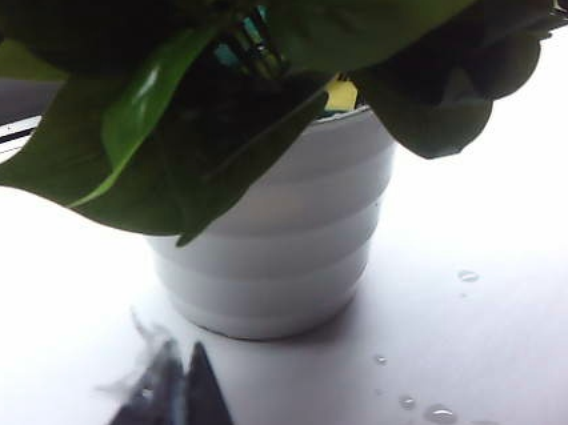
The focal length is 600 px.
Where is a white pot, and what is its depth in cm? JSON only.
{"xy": [282, 217], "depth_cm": 25.8}
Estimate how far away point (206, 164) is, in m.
0.144
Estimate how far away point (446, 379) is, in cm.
28.3
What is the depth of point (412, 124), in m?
0.163
